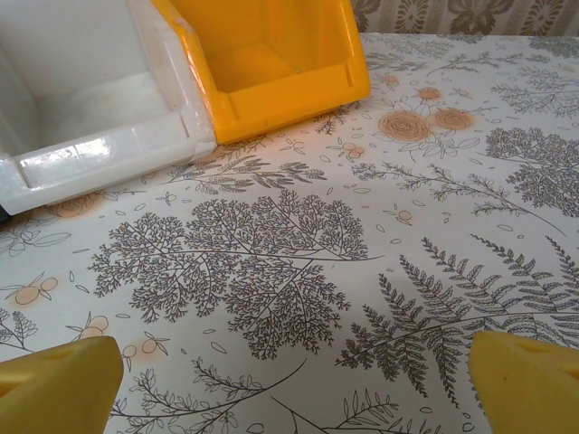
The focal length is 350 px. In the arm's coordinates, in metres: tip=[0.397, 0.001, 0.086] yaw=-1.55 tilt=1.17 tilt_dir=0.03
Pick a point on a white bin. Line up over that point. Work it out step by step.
White bin: pixel (91, 136)
Where the gripper would land: (299, 417)
Gap right in the picture ≈ -0.114 m
Gap up in the picture ≈ 0.134 m
Picture right, in the arm's axes = (cos(yaw), sin(yaw)) = (cos(-1.55), sin(-1.55)) = (0.021, -1.000)
Picture up, in the arm's axes = (-sin(yaw), cos(yaw)) = (1.000, 0.021)
Move = gap right × picture right + gap up × picture up = -0.114 × (0.021, -1.000) + 0.134 × (1.000, 0.021) = (0.132, 0.117) m
New position = tip + move = (0.397, 0.001) + (0.132, 0.117) = (0.529, 0.118) m
Distance to move = √(0.132² + 0.117²) = 0.176 m
Lined up before moving (within 0.02 m)? 0.176 ≥ 0.02, so no
